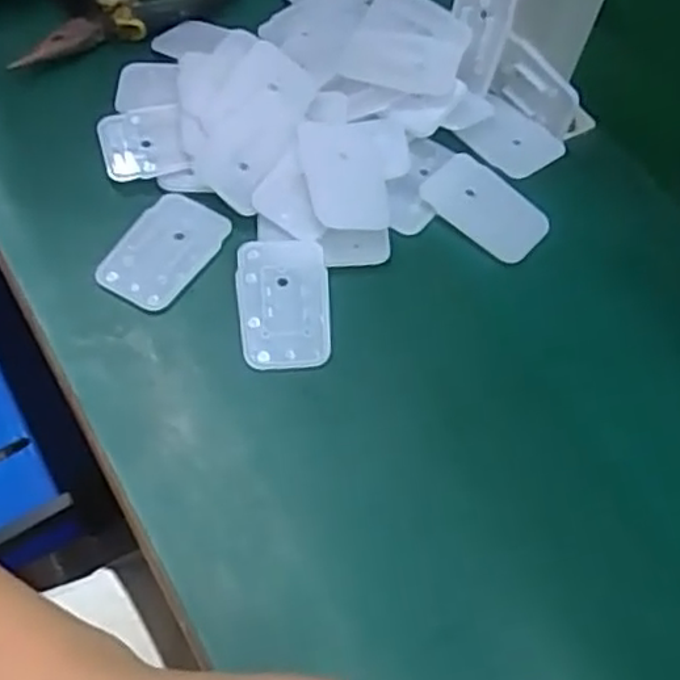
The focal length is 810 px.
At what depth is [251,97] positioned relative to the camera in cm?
44.4

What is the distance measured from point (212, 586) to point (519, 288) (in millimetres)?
218

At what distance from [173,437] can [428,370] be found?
127mm

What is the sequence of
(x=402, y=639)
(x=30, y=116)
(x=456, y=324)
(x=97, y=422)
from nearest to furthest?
(x=402, y=639)
(x=97, y=422)
(x=456, y=324)
(x=30, y=116)

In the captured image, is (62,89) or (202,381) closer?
(202,381)

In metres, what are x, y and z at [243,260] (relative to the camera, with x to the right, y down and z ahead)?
(-0.049, -0.040, 0.414)

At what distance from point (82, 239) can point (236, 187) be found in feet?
0.277

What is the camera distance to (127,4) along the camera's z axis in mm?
489

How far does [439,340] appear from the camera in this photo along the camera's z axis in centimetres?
41.1

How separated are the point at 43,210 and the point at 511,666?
0.323m

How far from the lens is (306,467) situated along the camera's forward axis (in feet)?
1.229

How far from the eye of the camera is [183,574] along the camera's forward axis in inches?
13.61

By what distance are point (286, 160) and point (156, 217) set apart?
0.247ft

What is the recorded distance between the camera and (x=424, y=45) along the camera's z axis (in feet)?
1.552

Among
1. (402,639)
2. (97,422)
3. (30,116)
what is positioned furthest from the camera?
(30,116)

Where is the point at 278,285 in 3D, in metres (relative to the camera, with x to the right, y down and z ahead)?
(-0.031, -0.028, 0.411)

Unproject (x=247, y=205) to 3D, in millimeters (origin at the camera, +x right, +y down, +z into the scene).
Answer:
(-49, -71, 429)

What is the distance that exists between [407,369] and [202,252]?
4.83 inches

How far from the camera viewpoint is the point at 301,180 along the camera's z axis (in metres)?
0.434

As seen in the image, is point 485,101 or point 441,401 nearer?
point 441,401

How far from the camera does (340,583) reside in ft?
1.155

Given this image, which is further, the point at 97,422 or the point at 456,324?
the point at 456,324

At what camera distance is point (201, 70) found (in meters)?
0.455
